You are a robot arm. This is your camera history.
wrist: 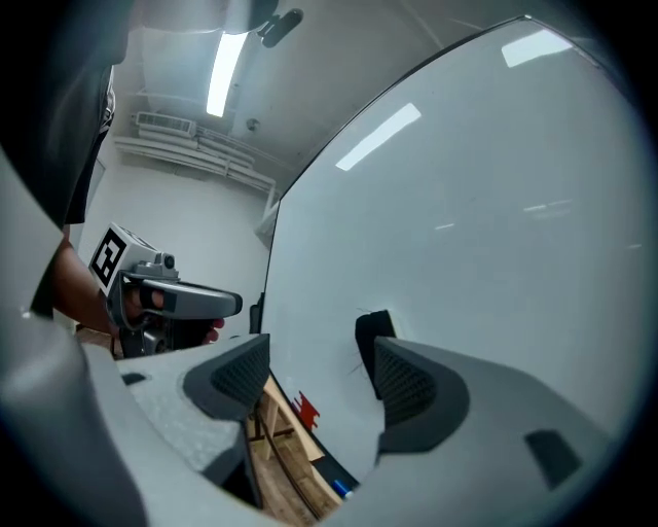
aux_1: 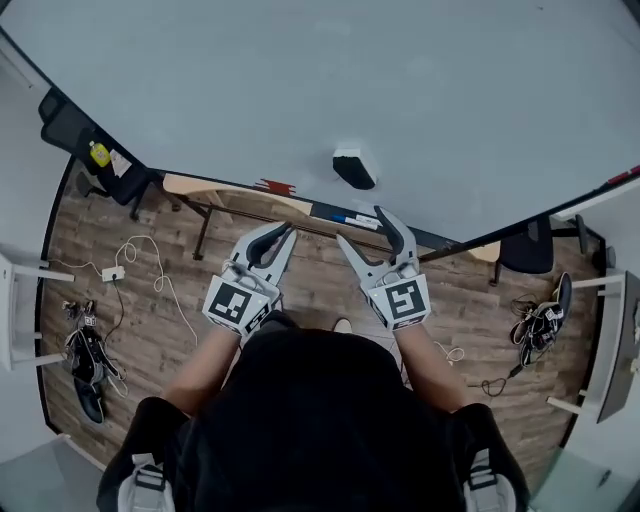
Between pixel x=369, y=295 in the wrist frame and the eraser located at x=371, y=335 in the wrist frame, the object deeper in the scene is pixel x=369, y=295 in the wrist frame.
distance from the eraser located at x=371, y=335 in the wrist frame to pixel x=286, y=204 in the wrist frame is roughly 77.5 centimeters
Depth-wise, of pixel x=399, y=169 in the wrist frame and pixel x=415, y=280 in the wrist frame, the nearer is pixel x=415, y=280 in the wrist frame.
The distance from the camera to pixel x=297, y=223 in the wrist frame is 59.5 centimeters.
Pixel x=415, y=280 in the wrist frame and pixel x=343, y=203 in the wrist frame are 25.0 centimeters apart.
